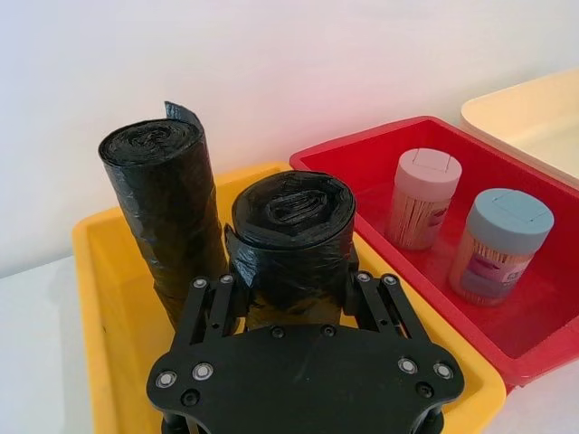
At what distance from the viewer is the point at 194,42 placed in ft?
0.968

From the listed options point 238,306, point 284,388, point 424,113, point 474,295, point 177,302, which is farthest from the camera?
point 424,113

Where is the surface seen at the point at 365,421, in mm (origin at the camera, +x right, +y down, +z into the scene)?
(20, 53, 91)

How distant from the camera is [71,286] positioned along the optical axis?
0.317 m

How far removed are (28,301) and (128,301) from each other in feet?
0.291

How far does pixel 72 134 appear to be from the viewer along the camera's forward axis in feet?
0.954

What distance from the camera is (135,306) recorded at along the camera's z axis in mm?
296

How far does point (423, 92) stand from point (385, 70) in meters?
0.078

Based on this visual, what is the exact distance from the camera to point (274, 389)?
0.326 ft

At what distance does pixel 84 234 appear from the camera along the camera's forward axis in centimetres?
27.5

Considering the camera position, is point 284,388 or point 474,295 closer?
point 284,388

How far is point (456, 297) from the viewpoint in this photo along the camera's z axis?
30.4 cm

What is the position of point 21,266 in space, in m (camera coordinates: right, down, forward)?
(-0.251, 0.045, 0.330)

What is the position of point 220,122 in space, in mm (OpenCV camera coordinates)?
(-66, -93, 346)

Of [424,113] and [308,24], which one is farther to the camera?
[424,113]

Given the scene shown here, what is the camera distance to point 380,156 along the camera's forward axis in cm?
39.3

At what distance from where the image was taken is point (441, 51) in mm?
422

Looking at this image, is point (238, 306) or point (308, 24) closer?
point (238, 306)

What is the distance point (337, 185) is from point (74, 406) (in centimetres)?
23.8

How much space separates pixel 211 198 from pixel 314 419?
0.133m

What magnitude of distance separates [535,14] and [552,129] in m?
0.160

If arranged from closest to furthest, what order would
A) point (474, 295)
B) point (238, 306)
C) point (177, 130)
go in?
point (238, 306)
point (177, 130)
point (474, 295)

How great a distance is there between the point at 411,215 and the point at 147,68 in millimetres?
258
